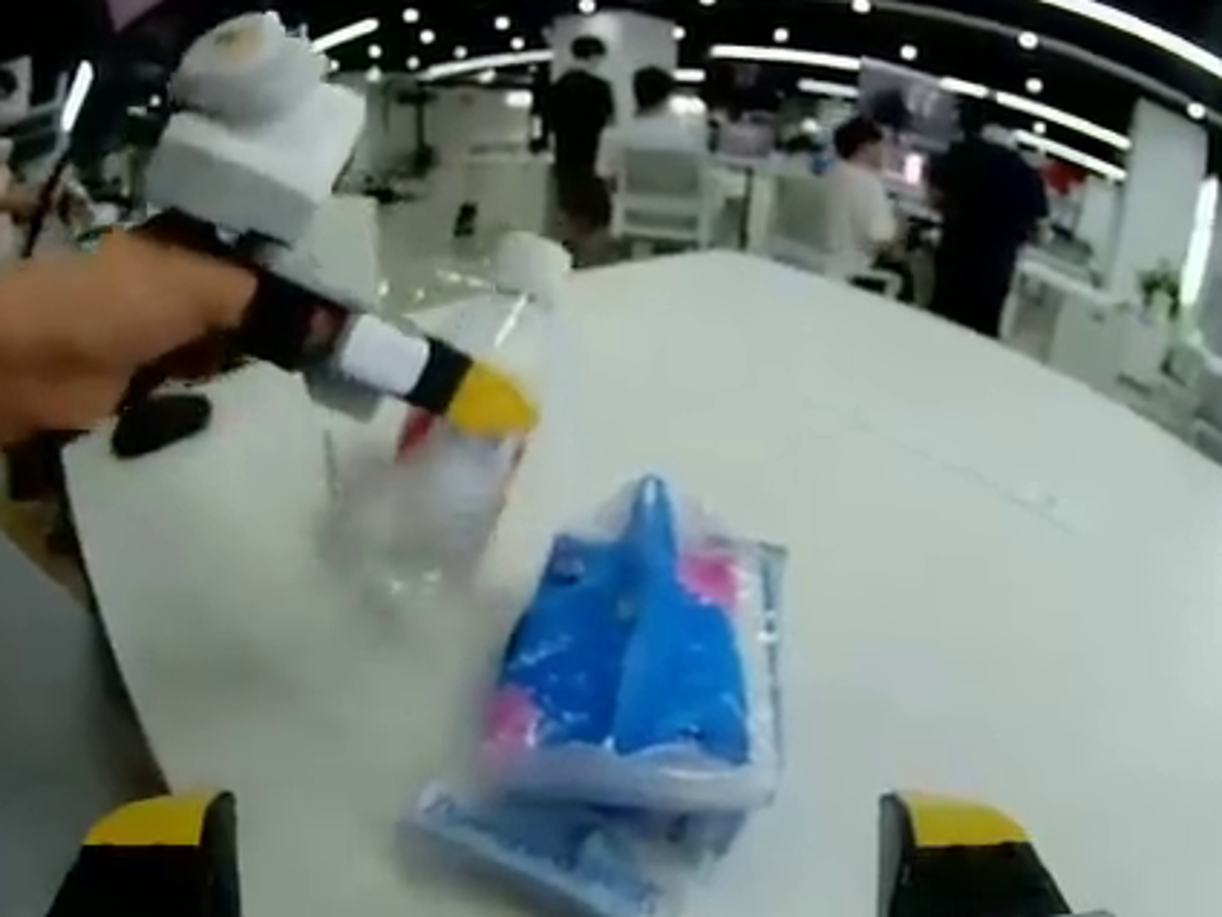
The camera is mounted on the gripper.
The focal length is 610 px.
In 'the black mouse @ column 157, row 422 is ___ the camera than the blue plastic pack @ column 638, row 696', which phrase, closer to or farther from, would make the sentence right?
farther from
Viewed in portrait after an anticlockwise quarter-turn, does the bottle @ column 427, row 517 lie toward the bottom or top?
bottom
If crop_x is updated from the bottle @ column 427, row 517's center x to the black mouse @ column 157, row 422's center x, does the crop move toward the right or left?
left
If the robot shifts sideways to the camera's right, does it go toward or away from the black mouse @ column 157, row 422?
away from
With depth measured from the camera, does `depth(the bottle @ column 427, row 517) > depth(the black mouse @ column 157, row 422)` hold?
no
